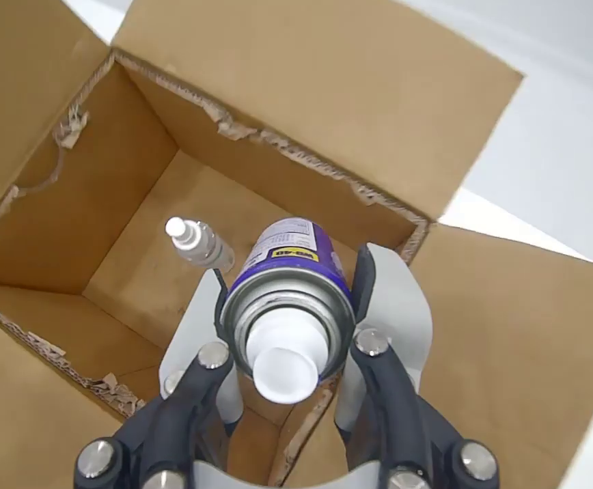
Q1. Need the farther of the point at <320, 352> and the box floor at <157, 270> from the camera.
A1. the box floor at <157, 270>

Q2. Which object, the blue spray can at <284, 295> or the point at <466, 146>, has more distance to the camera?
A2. the point at <466, 146>

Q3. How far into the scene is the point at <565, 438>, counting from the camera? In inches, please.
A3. 5.6in

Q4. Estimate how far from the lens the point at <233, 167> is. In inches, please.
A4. 14.3in

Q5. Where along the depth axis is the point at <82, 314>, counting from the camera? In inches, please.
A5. 13.5in

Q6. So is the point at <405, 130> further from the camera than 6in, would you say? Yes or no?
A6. yes

